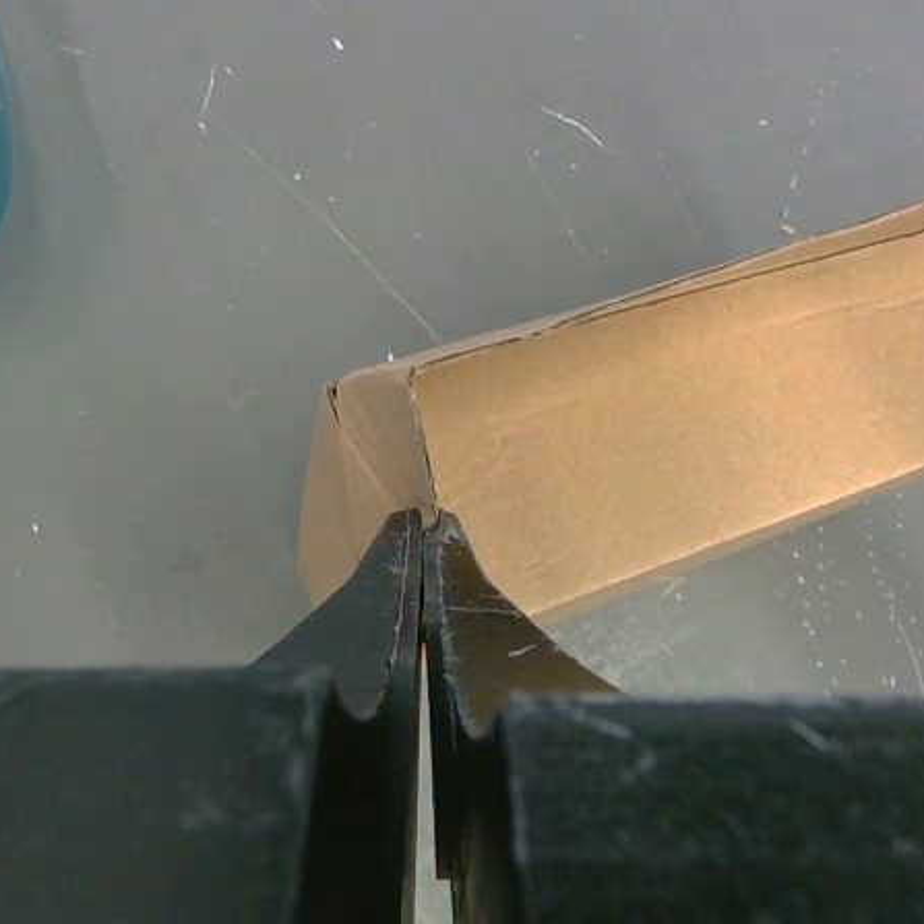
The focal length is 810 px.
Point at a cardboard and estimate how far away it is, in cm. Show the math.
Location: (612, 443)
Opposite edges: (662, 287), (739, 546)
Apparent size = sqrt((739 - 662)^2 + (546 - 287)^2) = 270 px
Physical size: about 6.5 cm
Distance = focal length * physical size / apparent size = 810 * 6.5 / 270 = 19.5 cm
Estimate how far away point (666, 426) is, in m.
0.188
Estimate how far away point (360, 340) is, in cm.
37.9
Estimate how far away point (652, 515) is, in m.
0.179
